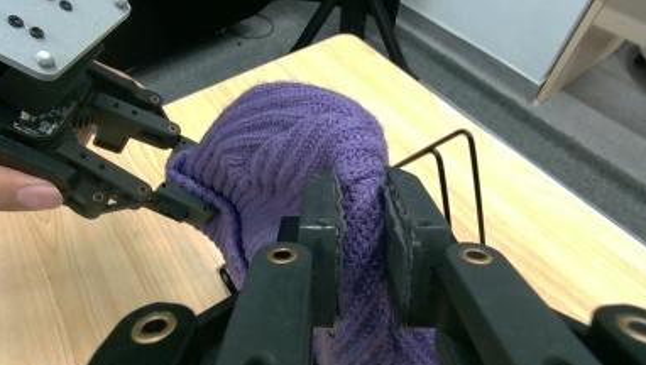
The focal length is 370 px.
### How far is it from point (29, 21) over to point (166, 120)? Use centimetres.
9.1 centimetres.

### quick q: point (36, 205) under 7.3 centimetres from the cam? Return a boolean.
False

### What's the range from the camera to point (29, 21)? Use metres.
0.147 metres.

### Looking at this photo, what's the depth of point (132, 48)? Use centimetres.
129.6 centimetres.

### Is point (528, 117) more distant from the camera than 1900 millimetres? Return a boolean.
False

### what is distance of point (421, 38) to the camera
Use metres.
1.604 metres.

